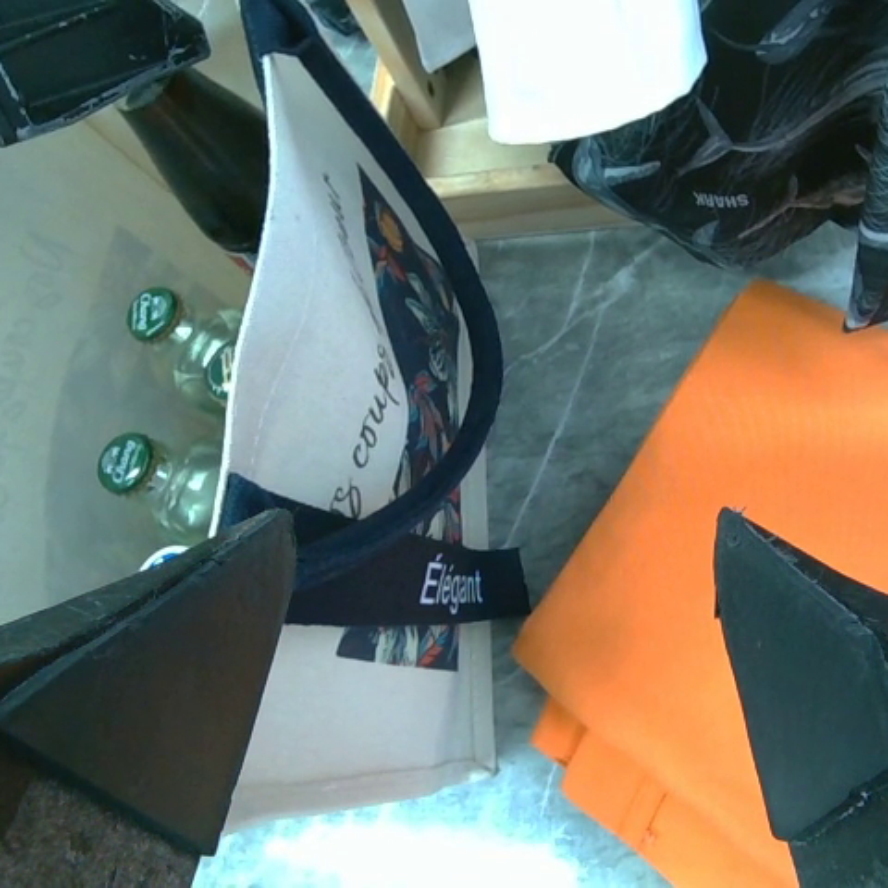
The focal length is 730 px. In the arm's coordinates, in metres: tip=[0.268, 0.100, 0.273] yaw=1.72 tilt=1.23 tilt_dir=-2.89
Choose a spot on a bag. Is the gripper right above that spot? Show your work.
Bag: at (52, 226)
Going straight down, the gripper lands at: (650, 626)
Offset right in the picture ≈ -0.253 m
Offset up in the picture ≈ 0.176 m
Picture right, in the arm's axes = (cos(yaw), sin(yaw)) = (cos(1.72), sin(1.72)) = (-0.149, 0.989)
Picture up, in the arm's axes = (-sin(yaw), cos(yaw)) = (-0.989, -0.149)
Move = offset right × picture right + offset up × picture up = -0.253 × (-0.149, 0.989) + 0.176 × (-0.989, -0.149) = (-0.136, -0.276) m
New position = tip + move = (0.268, 0.100) + (-0.136, -0.276) = (0.132, -0.176) m
Distance to move = √((-0.136)² + (-0.276)²) = 0.308 m
Lined up (within 0.02 m)? 0.308 ≥ 0.02, so no
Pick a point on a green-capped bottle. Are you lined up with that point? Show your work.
Green-capped bottle: at (174, 485)
Going straight down, the gripper lands at: (650, 626)
Offset right in the picture ≈ -0.191 m
Offset up in the picture ≈ 0.054 m
Picture right, in the arm's axes = (cos(yaw), sin(yaw)) = (cos(1.72), sin(1.72)) = (-0.149, 0.989)
Picture up, in the arm's axes = (-sin(yaw), cos(yaw)) = (-0.989, -0.149)
Move = offset right × picture right + offset up × picture up = -0.191 × (-0.149, 0.989) + 0.054 × (-0.989, -0.149) = (-0.025, -0.197) m
New position = tip + move = (0.268, 0.100) + (-0.025, -0.197) = (0.243, -0.097) m
Distance to move = √((-0.025)² + (-0.197)²) = 0.199 m
Lined up (within 0.02 m)? 0.199 ≥ 0.02, so no
